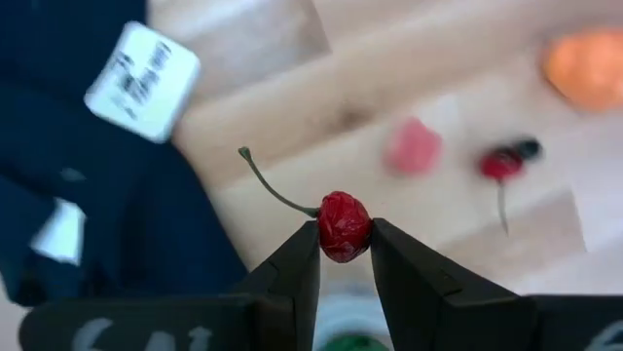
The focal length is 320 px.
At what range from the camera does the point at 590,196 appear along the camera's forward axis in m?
0.202

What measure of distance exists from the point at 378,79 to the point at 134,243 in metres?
0.156

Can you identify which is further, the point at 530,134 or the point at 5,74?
the point at 530,134

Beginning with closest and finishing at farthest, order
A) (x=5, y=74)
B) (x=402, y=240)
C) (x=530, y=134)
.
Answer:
(x=402, y=240) < (x=5, y=74) < (x=530, y=134)

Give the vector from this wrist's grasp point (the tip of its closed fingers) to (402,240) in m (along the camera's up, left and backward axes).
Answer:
(0.002, -0.014, 0.023)

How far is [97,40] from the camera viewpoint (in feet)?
0.496

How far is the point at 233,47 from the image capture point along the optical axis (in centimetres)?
16.4

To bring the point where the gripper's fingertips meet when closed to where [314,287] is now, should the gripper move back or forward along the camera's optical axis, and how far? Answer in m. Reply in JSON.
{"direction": "back", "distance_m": 0.025}

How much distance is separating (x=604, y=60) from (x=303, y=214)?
0.178m

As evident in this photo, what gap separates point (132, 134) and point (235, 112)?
0.051m

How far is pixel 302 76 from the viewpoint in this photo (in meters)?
0.170

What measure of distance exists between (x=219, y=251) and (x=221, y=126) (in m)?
0.068

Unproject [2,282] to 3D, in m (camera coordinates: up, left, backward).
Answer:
(-0.049, 0.149, -0.150)

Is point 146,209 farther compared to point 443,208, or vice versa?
point 443,208

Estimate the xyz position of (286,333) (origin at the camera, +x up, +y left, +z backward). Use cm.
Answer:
(-2.5, 0.5, -5.1)

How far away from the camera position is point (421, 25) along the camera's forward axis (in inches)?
6.79

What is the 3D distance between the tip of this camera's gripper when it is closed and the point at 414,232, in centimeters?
9.9

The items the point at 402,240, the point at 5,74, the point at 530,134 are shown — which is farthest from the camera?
the point at 530,134

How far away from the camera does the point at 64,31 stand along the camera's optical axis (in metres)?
0.148

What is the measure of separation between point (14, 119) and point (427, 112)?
20.7 centimetres

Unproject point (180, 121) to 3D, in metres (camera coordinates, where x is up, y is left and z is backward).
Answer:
(0.030, 0.071, -0.167)

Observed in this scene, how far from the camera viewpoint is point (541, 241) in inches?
8.03

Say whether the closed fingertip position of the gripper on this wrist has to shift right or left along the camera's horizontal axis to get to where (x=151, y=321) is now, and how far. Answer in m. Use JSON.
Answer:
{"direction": "left", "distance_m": 0.029}

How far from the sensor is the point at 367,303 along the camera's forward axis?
194mm

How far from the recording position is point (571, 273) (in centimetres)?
21.1

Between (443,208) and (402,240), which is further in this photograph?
(443,208)

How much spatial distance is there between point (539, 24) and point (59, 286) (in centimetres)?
29.1
